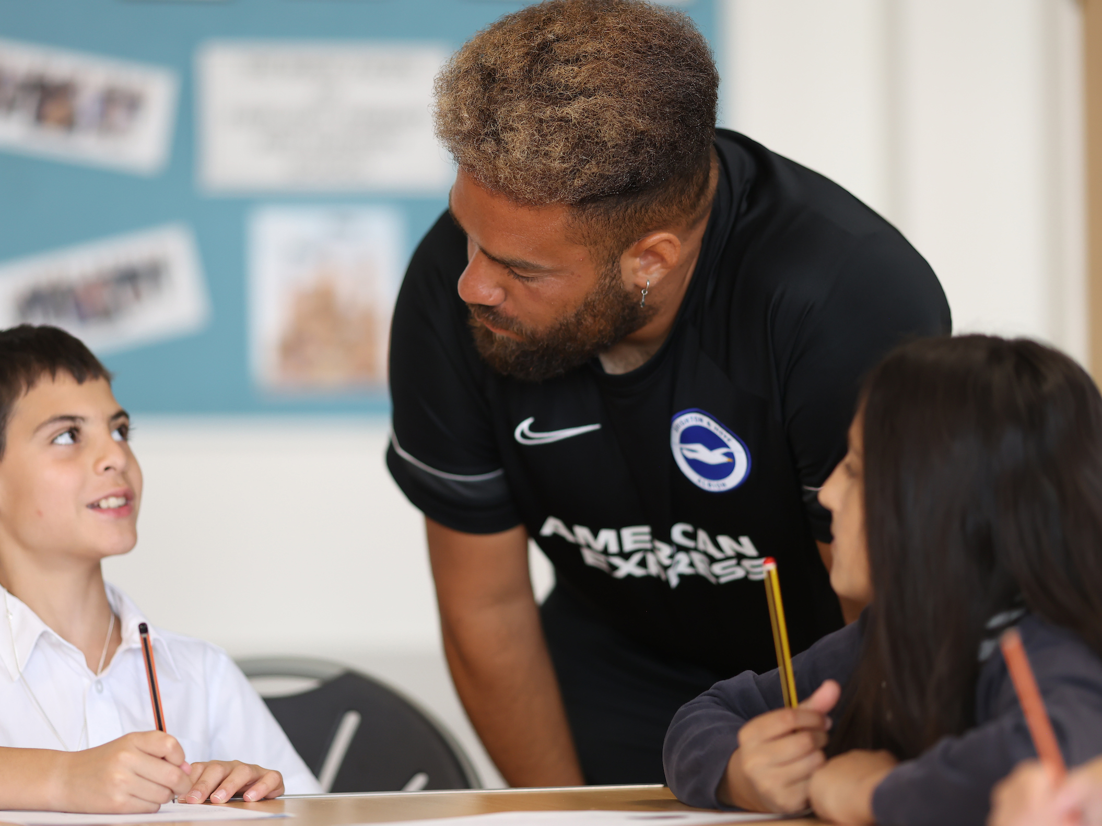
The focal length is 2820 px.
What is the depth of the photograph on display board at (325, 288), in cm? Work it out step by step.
Endpoints: (325, 204), (325, 393)
Physical size ≈ 23.9 cm
Size in pixels = 393 − 204 = 189 px
Distance = focal length × physical size / size in pixels = 2820 × 23.9 / 189 = 356.6 cm
